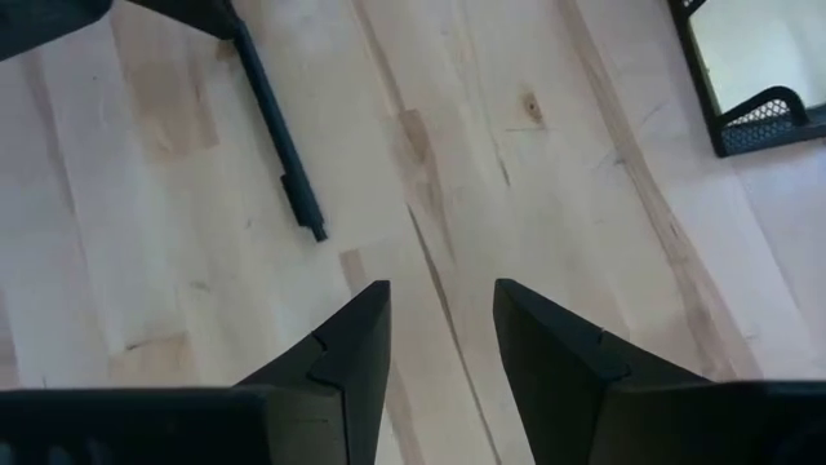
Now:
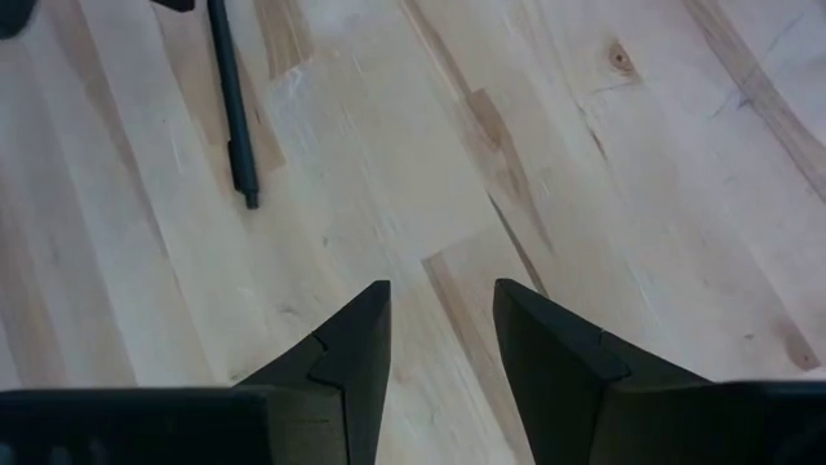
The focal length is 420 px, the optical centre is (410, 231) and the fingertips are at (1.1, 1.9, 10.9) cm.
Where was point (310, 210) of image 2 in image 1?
[237, 192]
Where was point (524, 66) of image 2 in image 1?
[454, 98]
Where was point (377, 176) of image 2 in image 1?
[308, 170]
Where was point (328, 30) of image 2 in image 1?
[284, 25]
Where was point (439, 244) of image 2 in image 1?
[357, 242]
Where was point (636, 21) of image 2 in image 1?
[549, 80]
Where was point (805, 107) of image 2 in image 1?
[661, 173]
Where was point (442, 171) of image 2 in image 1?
[368, 175]
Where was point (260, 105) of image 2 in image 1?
[202, 82]
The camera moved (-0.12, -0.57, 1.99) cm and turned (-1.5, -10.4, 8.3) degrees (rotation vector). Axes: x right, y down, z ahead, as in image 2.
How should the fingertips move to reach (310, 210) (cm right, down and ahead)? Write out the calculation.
Match in image 1: (237, 192)
Lens distortion: small
Corrected for the turn = (237, 192) rotated by (1.5, 10.4, -8.3) degrees = (316, 202)
Parallax in y = 202 − 210 = -8 px, too small to triangulate
Depth by eye ≈ 22.1 cm
Right of the camera = (x − centre x) × depth ÷ focal length = (310 − 410) × 22.1 ÷ 420 = -5.3 cm
Down from the camera = (y − centre y) × depth ÷ focal length = (210 − 231) × 22.1 ÷ 420 = -1.1 cm
From the fingertips = (right, down, depth) − fingertips = (-5.3, -1.1, 22.1) − (1.1, 1.9, 10.9) = (-6.4, -3.0, 11.2) cm
Between the fingers? no
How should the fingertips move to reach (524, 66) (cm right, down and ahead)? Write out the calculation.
Match in image 1: (454, 98)
Lens distortion: small
Corrected for the turn = (454, 98) rotated by (1.5, 10.4, -8.3) degrees = (512, 70)
Parallax in x = 512 − 524 = -12 px
Pixels from centre = 512 − 410 = 102 px
Depth = (focal length × move right − pixels from centre × move ahead) ÷ parallax = (420 × (-0.12) − 102 × 1.99) ÷ (-12) = (-50.4 − 202.98) ÷ (-12) = -253.38 ÷ (-12) = 21.1 cm
Right of the camera = (x − centre x) × depth ÷ focal length = (524 − 410) × 21.1 ÷ 420 = 5.7 cm
Down from the camera = (y − centre y) × depth ÷ focal length = (66 − 231) × 21.1 ÷ 420 = -8.3 cm
From the fingertips = (right, down, depth) − fingertips = (5.7, -8.3, 21.1) − (1.1, 1.9, 10.9) = (4.6, -10.2, 10.2) cm
Between the fingers? no
